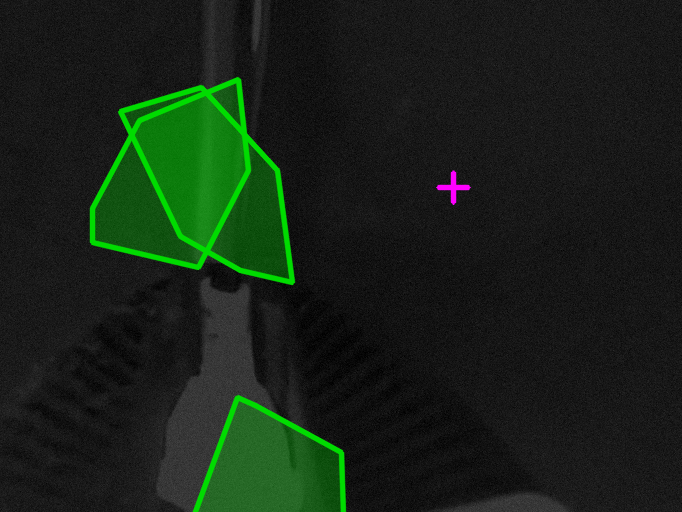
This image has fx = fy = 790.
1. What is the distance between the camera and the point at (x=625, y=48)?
roughly 126 millimetres
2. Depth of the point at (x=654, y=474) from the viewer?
roughly 167 millimetres
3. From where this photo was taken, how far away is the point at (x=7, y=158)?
roughly 124 millimetres
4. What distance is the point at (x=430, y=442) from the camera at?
roughly 94 millimetres
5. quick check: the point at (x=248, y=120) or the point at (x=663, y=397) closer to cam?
the point at (x=248, y=120)
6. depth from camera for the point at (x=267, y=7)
roughly 114 millimetres
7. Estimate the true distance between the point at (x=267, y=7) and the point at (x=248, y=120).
roughly 17 millimetres
